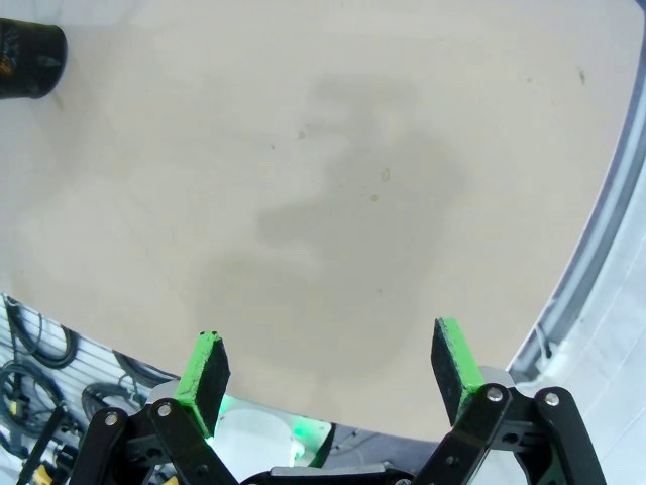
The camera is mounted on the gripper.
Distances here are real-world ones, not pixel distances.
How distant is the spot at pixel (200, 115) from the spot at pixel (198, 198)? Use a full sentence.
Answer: The distance separating the spot at pixel (198, 198) and the spot at pixel (200, 115) is roughly 7.4 cm.
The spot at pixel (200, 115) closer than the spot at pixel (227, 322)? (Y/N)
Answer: Y.
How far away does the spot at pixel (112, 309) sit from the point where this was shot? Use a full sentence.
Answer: The depth at the spot at pixel (112, 309) is 35.7 cm.
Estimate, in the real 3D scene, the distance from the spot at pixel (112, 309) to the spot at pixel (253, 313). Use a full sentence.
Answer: The real-world distance between the spot at pixel (112, 309) and the spot at pixel (253, 313) is approximately 16.6 cm.
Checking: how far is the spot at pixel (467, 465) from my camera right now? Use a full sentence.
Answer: Along the camera's viewing axis, the spot at pixel (467, 465) is 6.9 cm out.
